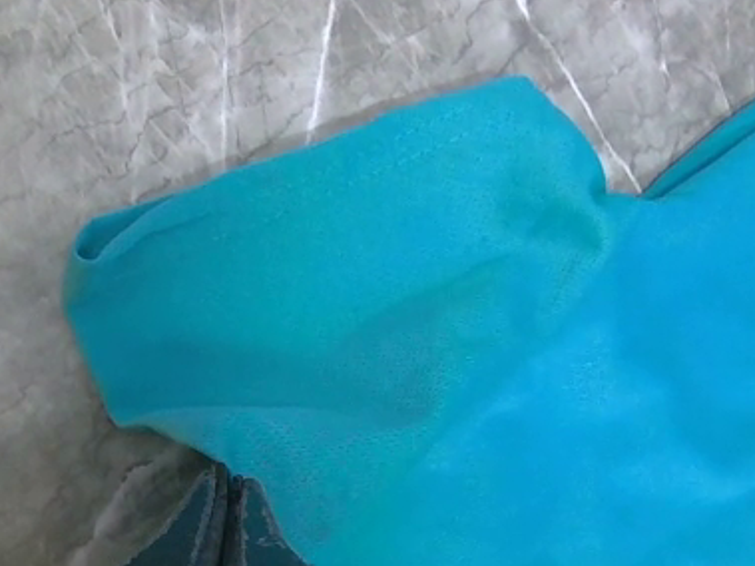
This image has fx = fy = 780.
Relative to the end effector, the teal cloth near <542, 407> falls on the right.
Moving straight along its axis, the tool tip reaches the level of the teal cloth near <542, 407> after 6.4 centimetres.
